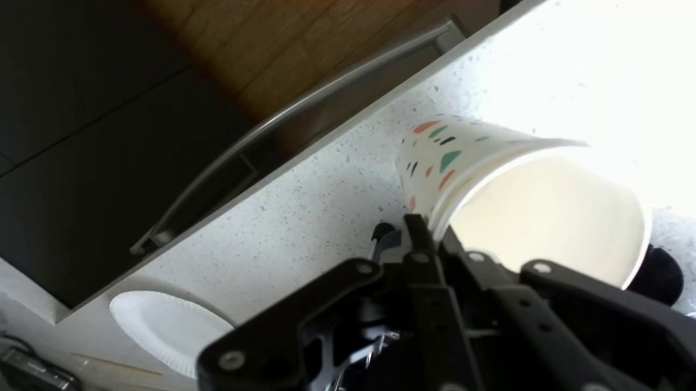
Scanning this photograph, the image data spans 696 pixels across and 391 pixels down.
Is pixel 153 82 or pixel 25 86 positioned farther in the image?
pixel 153 82

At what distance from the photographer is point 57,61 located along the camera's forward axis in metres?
0.951

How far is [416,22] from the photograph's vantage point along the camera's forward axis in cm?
109.7

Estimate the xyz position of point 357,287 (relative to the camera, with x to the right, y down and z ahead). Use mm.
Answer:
(2, 25, 111)

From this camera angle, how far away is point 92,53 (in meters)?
1.027

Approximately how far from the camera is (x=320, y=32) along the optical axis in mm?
1193

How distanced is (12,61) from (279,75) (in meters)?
0.680

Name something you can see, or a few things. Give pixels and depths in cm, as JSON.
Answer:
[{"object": "cup", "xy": [544, 212], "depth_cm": 20.5}]

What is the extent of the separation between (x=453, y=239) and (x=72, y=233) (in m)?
0.900

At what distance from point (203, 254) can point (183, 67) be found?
971 mm

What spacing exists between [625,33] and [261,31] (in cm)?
119.5

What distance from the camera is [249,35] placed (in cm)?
126.4

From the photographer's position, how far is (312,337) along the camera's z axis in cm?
9.7

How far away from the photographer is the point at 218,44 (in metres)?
1.316

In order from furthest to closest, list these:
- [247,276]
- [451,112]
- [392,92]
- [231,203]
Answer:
[247,276]
[231,203]
[392,92]
[451,112]

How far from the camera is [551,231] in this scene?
0.202m

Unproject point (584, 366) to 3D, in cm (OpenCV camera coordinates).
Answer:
(4.3, 3.1, 7.3)

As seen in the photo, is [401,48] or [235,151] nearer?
[401,48]
